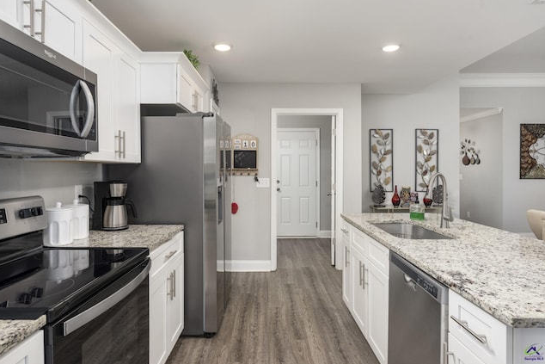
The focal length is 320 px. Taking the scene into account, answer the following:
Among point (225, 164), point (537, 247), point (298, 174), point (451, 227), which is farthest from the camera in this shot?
point (298, 174)

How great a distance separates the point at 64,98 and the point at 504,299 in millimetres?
1780

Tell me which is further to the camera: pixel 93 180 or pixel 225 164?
pixel 225 164

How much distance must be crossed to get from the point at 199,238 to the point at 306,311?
1.27 meters

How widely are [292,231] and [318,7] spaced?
453 cm

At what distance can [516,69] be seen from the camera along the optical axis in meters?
4.86

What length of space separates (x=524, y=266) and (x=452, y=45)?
2.35 m

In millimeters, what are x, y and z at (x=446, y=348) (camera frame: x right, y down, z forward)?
(664, 635, 1222)

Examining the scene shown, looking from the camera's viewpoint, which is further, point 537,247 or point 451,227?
point 451,227

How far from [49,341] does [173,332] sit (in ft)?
4.32

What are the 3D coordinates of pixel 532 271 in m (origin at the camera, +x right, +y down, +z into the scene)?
(1.03, 0.35, 1.27)

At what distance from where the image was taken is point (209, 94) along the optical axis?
139 inches

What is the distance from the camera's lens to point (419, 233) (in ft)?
8.01

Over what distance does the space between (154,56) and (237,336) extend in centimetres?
223

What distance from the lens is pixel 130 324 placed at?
4.78 feet

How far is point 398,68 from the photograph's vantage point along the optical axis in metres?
3.64

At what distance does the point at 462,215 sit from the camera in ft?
22.7

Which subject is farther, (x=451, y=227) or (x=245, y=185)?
(x=245, y=185)

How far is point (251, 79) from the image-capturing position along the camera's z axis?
13.2 ft

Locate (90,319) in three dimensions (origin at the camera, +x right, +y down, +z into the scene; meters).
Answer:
(-0.64, 0.48, 1.12)

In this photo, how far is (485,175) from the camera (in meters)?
6.07

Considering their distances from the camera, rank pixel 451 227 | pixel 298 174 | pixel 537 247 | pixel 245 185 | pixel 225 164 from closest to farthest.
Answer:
pixel 537 247 → pixel 451 227 → pixel 225 164 → pixel 245 185 → pixel 298 174

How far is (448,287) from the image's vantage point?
3.97 ft
